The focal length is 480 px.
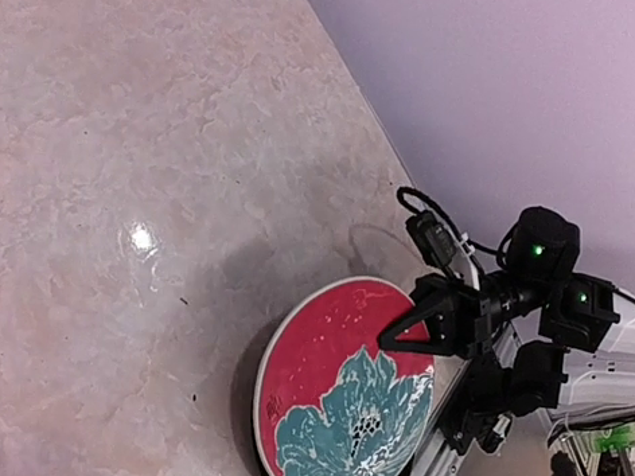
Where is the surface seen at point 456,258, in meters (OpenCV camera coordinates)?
(0.133, 0.019, 0.442)

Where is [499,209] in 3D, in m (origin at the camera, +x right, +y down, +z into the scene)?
(0.293, -0.049, 0.730)

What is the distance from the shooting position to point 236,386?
0.404 m

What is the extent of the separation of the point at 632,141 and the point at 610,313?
296mm

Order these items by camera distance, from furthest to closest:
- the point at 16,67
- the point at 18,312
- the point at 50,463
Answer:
1. the point at 16,67
2. the point at 18,312
3. the point at 50,463

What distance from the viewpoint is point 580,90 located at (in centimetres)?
58.5

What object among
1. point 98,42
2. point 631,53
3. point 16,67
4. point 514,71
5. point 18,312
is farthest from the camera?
point 514,71

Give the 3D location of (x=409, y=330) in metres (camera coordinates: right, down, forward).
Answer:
(0.087, 0.087, 0.439)

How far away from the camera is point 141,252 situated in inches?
15.27

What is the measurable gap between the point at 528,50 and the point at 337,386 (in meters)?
0.535

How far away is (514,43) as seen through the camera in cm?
61.7

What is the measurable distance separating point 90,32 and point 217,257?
264 millimetres

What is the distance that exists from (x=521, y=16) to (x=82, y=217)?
2.021 ft

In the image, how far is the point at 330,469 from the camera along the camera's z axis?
0.402 meters

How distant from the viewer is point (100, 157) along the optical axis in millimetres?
387

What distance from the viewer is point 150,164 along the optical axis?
1.379ft

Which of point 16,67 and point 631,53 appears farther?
point 631,53

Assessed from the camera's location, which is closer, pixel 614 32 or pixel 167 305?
pixel 167 305

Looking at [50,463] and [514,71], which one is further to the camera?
[514,71]

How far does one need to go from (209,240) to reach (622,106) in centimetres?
57.0

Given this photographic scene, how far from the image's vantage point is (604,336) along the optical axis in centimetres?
43.1

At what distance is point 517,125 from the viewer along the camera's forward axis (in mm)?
663

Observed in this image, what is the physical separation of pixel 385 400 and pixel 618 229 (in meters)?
0.456
